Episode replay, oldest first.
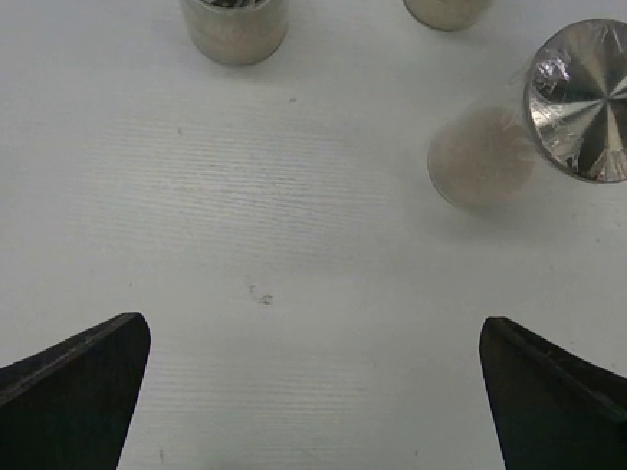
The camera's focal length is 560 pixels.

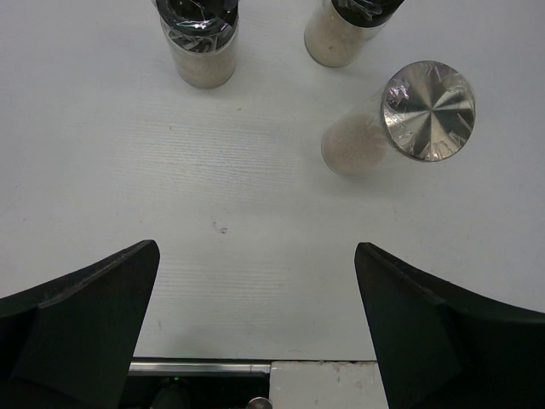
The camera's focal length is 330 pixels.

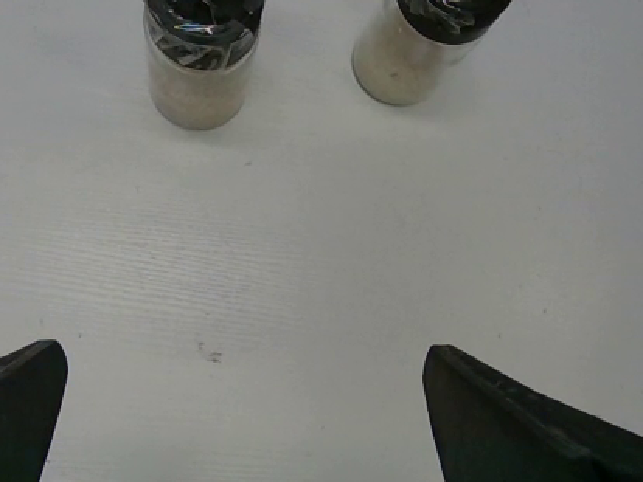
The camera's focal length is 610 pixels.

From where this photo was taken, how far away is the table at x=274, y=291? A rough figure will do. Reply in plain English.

It's 39 cm away.

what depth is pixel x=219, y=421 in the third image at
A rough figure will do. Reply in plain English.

37 cm.

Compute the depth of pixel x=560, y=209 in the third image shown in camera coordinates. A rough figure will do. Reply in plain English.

Somewhere near 45 cm.

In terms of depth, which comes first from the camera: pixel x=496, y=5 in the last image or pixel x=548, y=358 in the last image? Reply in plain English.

pixel x=496, y=5 in the last image

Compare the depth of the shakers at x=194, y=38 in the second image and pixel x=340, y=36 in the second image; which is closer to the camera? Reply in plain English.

The shakers at x=194, y=38 in the second image is nearer the lens.

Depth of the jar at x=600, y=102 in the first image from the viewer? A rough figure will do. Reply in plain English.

That's 22 cm.

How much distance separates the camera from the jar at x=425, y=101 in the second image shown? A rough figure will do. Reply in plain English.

Somewhere near 22 cm.

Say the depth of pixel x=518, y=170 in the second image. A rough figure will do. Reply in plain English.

Its depth is about 40 cm.

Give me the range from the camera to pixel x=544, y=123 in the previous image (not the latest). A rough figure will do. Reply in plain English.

About 40 cm.

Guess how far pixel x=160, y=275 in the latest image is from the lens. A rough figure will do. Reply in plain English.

Somewhere near 38 cm.

